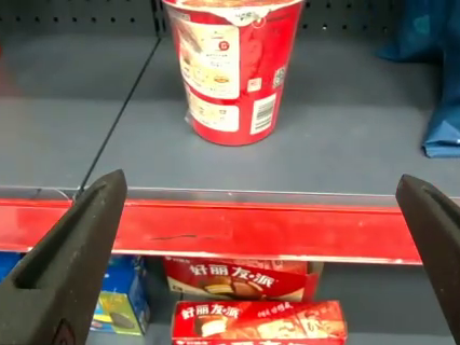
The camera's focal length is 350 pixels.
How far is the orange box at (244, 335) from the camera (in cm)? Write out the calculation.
Actual size ≈ 25.3 cm
Edge pixels: (172, 335), (347, 335)
Apparent size = 347 - 172 = 175 px
Distance from the camera = focal length · actual size / apparent size = 350 · 25.3 / 175 = 50.6 cm
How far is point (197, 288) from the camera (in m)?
0.641
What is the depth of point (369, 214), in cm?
24.0
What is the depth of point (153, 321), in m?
0.620
